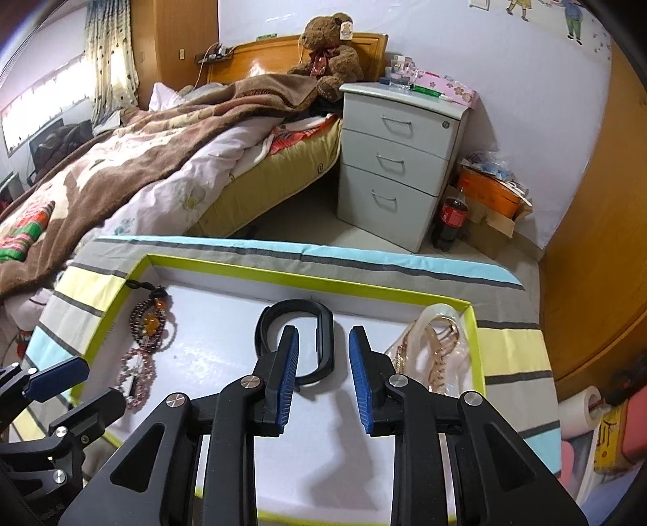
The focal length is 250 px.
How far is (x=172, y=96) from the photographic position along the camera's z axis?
1.105 meters

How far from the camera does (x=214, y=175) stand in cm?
48.9

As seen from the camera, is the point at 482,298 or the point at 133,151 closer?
the point at 482,298

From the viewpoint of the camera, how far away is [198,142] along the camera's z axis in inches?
20.18

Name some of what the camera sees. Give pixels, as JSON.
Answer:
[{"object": "band", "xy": [297, 344]}]

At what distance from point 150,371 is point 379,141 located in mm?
819

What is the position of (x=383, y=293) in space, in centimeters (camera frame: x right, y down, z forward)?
(4.2, 1.5, 16.6)

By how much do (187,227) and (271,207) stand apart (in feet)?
0.998

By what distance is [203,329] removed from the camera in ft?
0.561

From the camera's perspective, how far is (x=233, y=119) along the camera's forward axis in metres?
0.561

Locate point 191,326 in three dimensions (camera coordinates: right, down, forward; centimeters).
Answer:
(-10.2, 4.2, 17.2)

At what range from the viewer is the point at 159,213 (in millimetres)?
400

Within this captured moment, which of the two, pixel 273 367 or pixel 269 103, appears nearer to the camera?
pixel 273 367

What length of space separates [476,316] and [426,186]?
65.6 cm

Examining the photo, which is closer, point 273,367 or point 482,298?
point 273,367

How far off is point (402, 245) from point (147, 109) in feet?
7.405

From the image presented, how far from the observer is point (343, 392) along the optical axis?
0.146 metres

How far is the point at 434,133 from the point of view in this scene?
589 millimetres
